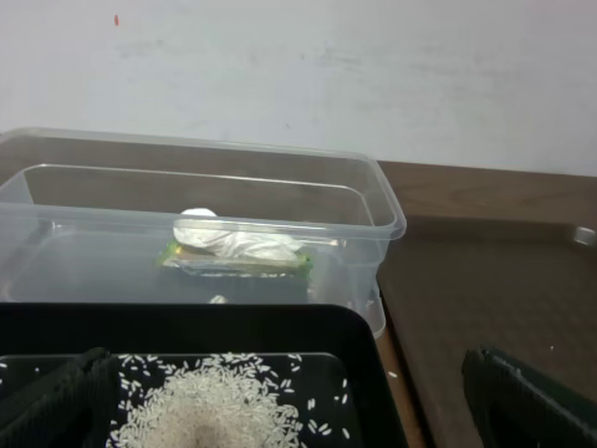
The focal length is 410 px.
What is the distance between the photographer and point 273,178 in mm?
375

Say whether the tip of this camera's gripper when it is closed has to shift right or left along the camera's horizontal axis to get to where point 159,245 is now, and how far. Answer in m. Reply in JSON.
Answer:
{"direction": "left", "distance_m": 0.089}

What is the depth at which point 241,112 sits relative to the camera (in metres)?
0.57

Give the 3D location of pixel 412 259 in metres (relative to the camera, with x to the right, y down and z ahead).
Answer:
(0.114, 0.036, 0.409)

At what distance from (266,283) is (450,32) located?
441 millimetres

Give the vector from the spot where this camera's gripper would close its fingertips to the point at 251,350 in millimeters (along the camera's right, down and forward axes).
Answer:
(-30, 56, 191)

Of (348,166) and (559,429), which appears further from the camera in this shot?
(348,166)

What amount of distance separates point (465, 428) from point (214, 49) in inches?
19.51

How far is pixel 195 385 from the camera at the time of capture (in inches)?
10.23

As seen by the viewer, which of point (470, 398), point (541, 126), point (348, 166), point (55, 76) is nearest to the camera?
point (470, 398)

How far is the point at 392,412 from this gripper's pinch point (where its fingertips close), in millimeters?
157

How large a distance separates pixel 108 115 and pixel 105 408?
0.55 metres

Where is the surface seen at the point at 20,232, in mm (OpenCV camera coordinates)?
(-179, 5, 254)

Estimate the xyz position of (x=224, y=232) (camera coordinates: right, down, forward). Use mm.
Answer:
(-48, 5, 259)

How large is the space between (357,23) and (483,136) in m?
0.25

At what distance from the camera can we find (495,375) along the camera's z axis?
81mm

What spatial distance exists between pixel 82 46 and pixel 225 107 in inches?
7.70

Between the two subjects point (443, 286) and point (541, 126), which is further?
point (541, 126)

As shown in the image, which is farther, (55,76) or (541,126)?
(541,126)

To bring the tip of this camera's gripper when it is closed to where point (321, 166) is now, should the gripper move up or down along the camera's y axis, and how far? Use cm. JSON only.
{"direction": "up", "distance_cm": 8.7}

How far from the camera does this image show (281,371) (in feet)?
0.91

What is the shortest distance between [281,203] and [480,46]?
1.220ft

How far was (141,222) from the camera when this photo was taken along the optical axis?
0.816 feet

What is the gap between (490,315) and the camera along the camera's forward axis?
350 millimetres

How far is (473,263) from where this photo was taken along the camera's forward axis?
1.359 feet

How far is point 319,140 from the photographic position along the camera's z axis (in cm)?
59.7

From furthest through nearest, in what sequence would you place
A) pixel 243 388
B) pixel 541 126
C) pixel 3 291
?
pixel 541 126 → pixel 3 291 → pixel 243 388
